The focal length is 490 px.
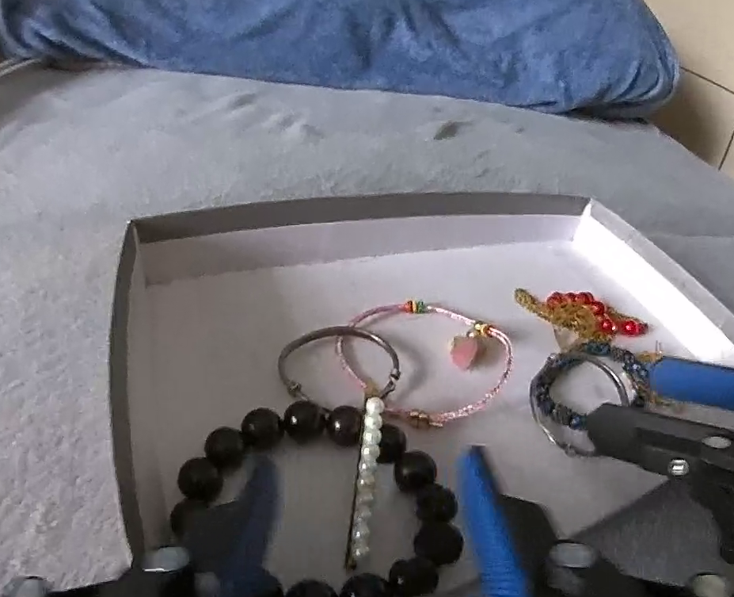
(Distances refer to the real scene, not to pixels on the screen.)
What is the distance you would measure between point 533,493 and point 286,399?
0.324 feet

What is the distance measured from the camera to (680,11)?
1220 millimetres

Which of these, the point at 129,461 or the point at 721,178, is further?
the point at 721,178

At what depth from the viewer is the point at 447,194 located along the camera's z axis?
27.3 cm

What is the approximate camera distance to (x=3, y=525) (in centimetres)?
11.4

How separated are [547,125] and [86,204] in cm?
63.9

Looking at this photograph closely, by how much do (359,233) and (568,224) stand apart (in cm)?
15.6

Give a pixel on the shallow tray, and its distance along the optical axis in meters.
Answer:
[372, 209], 0.258 meters

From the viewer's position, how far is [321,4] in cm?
69.4

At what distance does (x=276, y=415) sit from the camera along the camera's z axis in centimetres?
16.1

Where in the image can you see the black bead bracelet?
(319, 509)

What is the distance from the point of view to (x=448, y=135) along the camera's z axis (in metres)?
0.494

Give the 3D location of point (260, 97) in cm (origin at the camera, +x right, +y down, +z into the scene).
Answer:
(-12.8, -24.6, 55.1)

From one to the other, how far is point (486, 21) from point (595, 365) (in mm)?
801

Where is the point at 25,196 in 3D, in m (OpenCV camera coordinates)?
(-0.248, -0.081, 0.289)

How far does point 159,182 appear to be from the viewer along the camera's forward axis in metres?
0.320

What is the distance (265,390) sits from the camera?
183 millimetres

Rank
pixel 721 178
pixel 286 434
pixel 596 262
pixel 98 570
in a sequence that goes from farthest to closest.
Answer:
pixel 721 178 → pixel 596 262 → pixel 286 434 → pixel 98 570

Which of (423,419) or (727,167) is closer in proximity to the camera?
(423,419)
